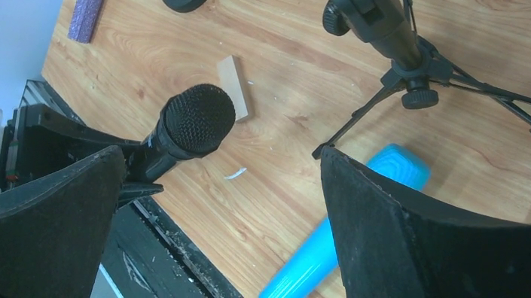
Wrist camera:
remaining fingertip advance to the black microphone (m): 0.057
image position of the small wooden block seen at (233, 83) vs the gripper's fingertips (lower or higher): higher
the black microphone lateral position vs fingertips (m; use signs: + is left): 0.019
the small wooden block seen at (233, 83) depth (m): 0.370
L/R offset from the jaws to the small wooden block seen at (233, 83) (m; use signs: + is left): -0.008
